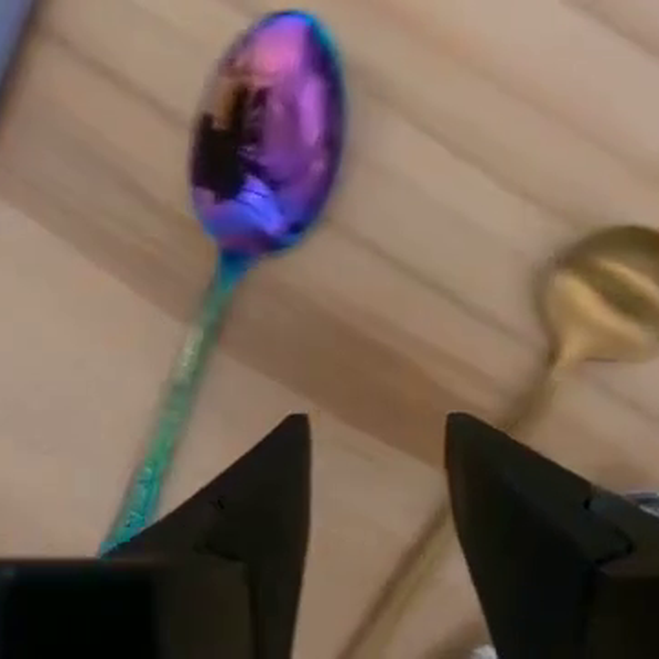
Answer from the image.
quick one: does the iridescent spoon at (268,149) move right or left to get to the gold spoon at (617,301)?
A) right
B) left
A
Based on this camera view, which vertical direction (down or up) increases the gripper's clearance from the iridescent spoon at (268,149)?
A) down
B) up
A
